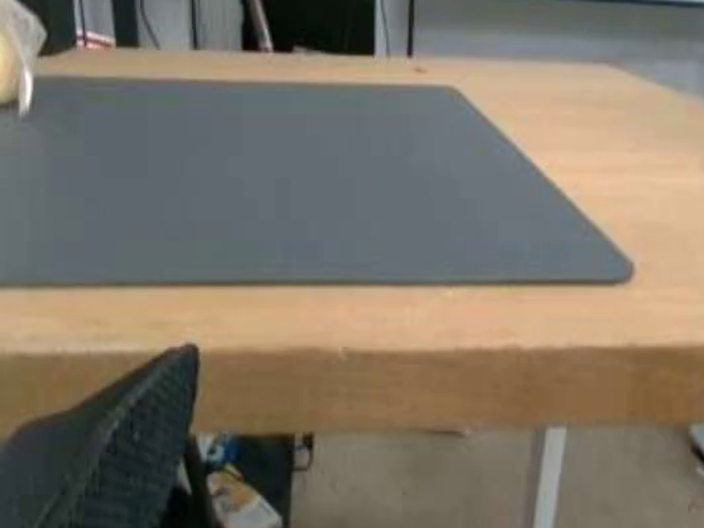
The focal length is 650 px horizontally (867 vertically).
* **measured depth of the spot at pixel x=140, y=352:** 16 cm
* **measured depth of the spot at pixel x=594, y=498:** 133 cm
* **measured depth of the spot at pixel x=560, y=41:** 283 cm
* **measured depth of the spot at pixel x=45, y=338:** 17 cm
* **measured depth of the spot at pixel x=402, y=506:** 133 cm
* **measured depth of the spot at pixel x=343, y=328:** 17 cm
